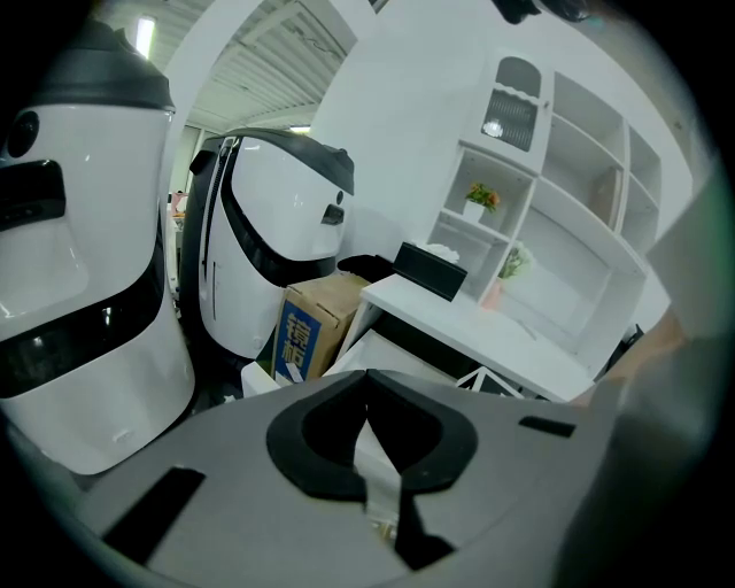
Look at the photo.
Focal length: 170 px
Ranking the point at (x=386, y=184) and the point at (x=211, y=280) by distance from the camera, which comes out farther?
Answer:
the point at (x=386, y=184)
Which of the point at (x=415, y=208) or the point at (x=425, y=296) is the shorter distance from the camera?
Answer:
the point at (x=425, y=296)
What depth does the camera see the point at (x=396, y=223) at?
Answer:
~0.845 m
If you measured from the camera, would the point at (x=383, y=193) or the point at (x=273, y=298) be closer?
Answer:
the point at (x=273, y=298)
